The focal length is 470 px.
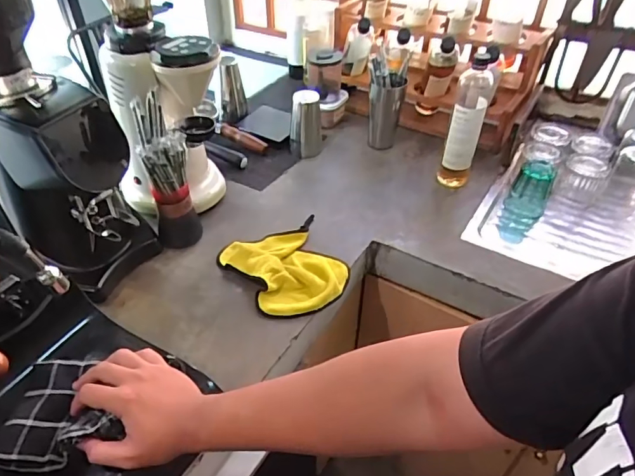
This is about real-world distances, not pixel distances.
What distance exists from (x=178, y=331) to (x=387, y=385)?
0.49 m

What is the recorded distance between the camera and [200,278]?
0.86m

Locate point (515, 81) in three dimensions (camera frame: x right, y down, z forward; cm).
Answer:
(52.1, -41.2, 132.0)

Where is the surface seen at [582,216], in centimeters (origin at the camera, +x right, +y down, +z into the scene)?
(56.8, -4.4, 106.7)

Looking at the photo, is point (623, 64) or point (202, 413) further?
point (623, 64)

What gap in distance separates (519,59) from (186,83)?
2.968ft

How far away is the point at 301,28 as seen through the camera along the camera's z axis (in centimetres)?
138.5

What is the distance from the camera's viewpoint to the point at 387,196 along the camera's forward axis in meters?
1.07

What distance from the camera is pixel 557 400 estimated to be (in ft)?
1.03

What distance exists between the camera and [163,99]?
87.6 centimetres

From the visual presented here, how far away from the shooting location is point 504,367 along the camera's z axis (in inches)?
13.25

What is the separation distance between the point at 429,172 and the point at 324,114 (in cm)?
31.6

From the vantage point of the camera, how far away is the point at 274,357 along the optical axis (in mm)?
744

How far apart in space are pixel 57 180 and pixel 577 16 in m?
1.20

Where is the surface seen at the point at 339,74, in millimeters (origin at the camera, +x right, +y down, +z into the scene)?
(57, -438, 1310)

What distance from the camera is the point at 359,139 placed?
49.51 inches

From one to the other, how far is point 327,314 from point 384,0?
3.089ft

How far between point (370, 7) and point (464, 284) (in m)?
0.81

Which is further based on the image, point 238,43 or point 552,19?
point 238,43

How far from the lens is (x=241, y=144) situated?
3.804 ft

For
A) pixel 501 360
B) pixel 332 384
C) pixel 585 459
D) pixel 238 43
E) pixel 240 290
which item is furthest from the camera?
pixel 238 43

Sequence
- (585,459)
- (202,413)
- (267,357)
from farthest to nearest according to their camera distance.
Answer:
(267,357) > (202,413) > (585,459)

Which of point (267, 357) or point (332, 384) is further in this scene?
point (267, 357)
